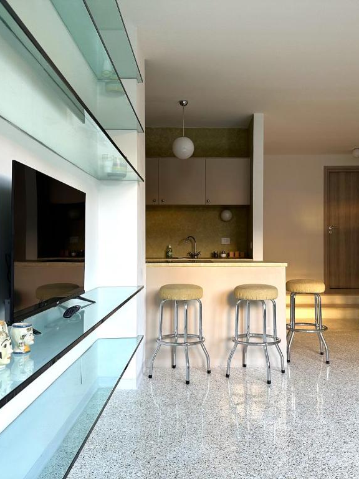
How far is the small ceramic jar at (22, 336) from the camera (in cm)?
149.5
